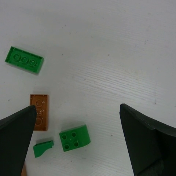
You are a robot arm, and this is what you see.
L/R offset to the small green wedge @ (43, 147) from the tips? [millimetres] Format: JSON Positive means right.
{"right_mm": -61}
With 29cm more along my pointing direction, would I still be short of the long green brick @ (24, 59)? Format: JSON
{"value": false}
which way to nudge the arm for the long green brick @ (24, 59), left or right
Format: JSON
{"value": "left"}
